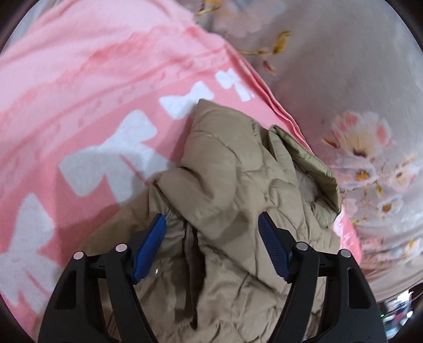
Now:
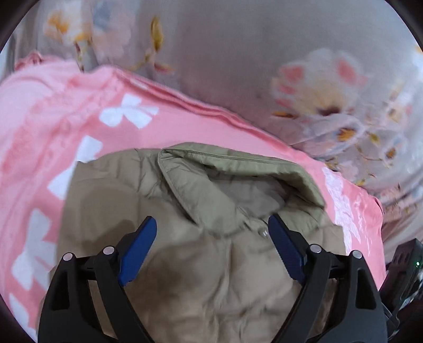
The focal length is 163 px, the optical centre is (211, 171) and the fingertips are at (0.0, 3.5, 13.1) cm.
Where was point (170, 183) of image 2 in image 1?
[274, 150]
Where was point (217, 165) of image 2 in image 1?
[300, 152]
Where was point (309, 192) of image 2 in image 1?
[335, 197]
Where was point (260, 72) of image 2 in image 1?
[332, 108]
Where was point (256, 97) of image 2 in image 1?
[319, 122]
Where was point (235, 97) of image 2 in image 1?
[306, 115]
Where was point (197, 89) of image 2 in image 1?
[284, 95]
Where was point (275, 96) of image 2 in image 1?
[332, 127]
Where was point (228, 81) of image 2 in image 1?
[308, 102]
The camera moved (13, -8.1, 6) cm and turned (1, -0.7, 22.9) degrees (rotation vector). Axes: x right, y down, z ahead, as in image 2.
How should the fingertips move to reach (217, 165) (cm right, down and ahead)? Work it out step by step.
In image 1: (300, 152)
Lens distortion: too large to triangulate
Depth: about 20.4 cm
Right of the camera = (x - centre x) * depth / focal length = (217 - 211) * 20.4 / 163 = 0.8 cm
Down from the camera = (y - centre y) * depth / focal length = (165 - 171) * 20.4 / 163 = -0.8 cm
Offset = (right, down, depth) - fingertips = (0.8, -0.8, 20.4) - (0.0, 3.5, 13.1) = (0.8, -4.3, 7.3) cm
Would the fingertips close on that exact spot? no
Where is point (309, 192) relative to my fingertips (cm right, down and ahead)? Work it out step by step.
In image 1: (335, 197)
Lens distortion: too large to triangulate
Depth: about 22.0 cm
Right of the camera: about 15.3 cm
Down from the camera: about 3.3 cm
Offset = (right, down, depth) - fingertips = (15.3, 3.3, 22.0) - (0.0, 3.5, 13.1) = (15.3, -0.2, 8.9) cm
Would the fingertips close on that exact spot? no
